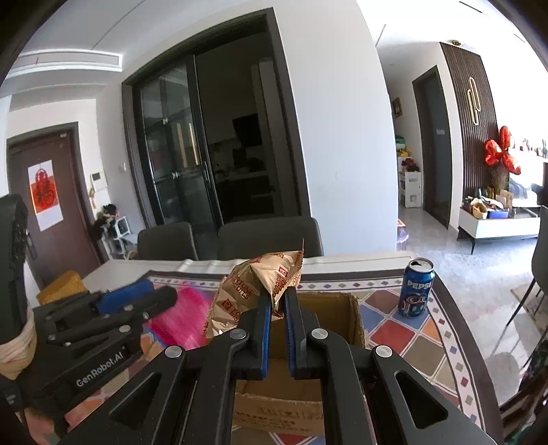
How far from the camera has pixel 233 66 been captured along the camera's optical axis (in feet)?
4.265

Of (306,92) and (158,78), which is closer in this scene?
(306,92)

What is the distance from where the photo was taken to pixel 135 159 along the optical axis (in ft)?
5.160

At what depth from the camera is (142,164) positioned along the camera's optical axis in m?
1.636

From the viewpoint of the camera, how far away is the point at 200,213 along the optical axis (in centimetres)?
174.7

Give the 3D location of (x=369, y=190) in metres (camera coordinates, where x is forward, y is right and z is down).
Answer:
(1.236, 0.586, -0.285)

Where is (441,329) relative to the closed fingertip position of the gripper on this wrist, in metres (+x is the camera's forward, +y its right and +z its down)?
(0.154, 0.315, 0.144)

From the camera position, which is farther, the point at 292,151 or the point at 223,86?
the point at 223,86

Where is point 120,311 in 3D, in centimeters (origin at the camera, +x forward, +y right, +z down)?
(9.8, -9.7, 4.7)

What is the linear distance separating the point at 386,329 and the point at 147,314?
38.9cm

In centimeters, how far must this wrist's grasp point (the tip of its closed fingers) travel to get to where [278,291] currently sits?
1.4

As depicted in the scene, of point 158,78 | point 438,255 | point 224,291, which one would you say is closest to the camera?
point 224,291

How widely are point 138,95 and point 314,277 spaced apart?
2.195 metres

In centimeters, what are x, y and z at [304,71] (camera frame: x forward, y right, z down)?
(100.4, 17.3, -100.9)

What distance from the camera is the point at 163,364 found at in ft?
0.185

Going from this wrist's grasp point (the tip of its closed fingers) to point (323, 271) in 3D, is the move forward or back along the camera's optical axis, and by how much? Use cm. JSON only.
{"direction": "forward", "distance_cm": 43.9}

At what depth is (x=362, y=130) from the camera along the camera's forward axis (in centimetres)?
109.4

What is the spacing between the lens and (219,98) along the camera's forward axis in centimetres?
147.6

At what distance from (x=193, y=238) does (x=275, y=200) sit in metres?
0.915

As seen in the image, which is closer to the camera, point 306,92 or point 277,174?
point 306,92

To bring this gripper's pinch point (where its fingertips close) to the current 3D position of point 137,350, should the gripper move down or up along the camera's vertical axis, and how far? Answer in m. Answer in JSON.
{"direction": "down", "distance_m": 0.023}

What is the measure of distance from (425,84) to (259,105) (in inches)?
100.77

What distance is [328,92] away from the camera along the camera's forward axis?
1039mm

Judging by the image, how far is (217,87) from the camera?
4.634 ft

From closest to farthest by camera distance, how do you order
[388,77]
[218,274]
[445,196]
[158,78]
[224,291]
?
[224,291] < [218,274] < [158,78] < [445,196] < [388,77]

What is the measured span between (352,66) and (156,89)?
162.7 cm

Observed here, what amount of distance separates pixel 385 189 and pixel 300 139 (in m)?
0.620
